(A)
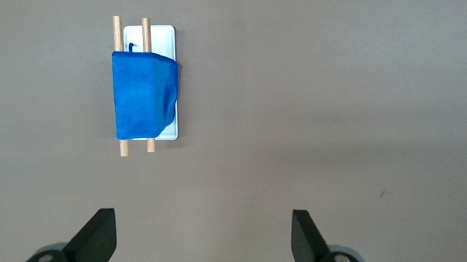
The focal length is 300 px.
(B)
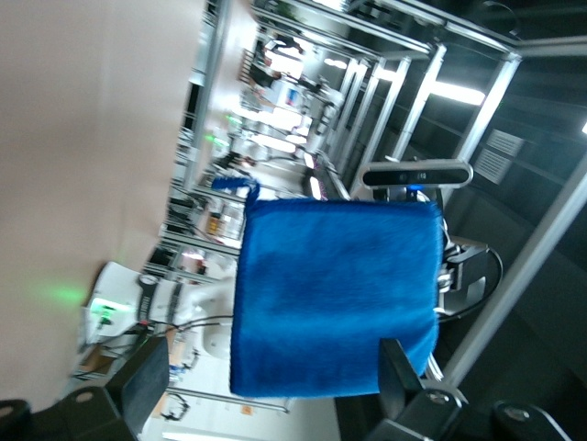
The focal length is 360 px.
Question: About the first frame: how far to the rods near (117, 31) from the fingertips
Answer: 43.2 cm.

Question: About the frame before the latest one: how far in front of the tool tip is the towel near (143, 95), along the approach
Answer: 37.2 cm.

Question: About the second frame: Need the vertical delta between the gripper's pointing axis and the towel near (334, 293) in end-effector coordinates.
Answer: 2.3 cm up.

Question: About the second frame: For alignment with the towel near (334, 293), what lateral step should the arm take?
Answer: 3.0 cm right.

